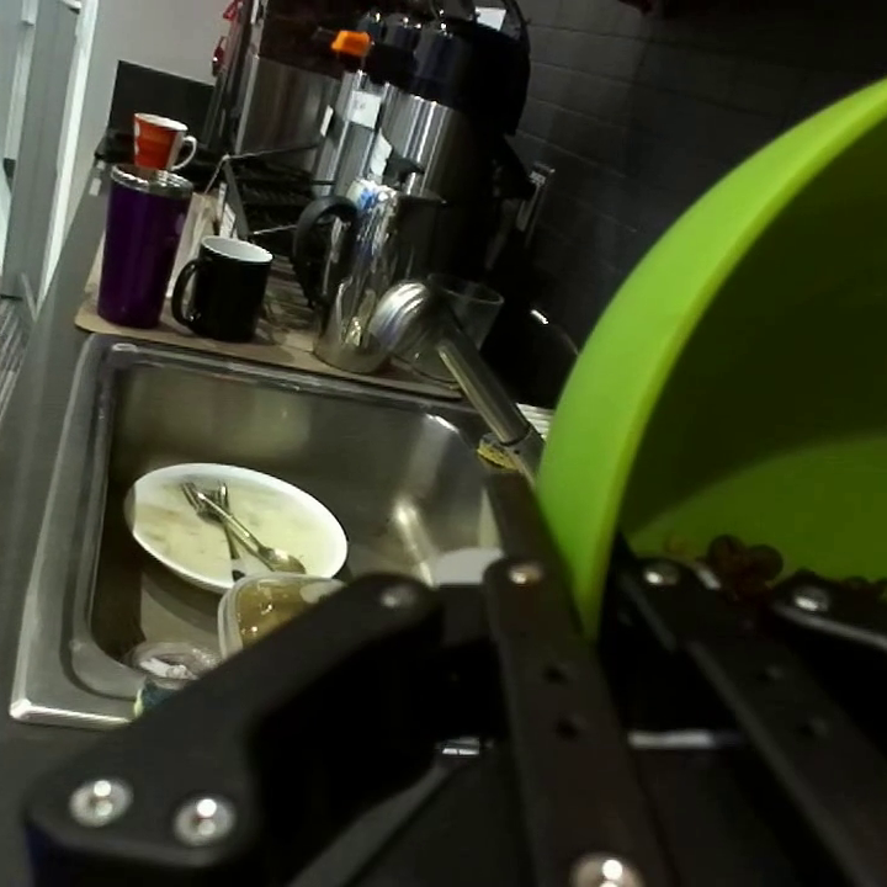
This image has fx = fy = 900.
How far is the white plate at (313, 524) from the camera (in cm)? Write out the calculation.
True size ~ 21.1 cm
Edges: (129, 527), (341, 527)
Size in the image = 341 - 129 = 212 px
Distance from the camera = focal length * true size / size in the image = 900 * 21.1 / 212 = 89.6 cm
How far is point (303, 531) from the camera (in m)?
0.907
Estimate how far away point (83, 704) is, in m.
0.462
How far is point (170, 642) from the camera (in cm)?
72.2
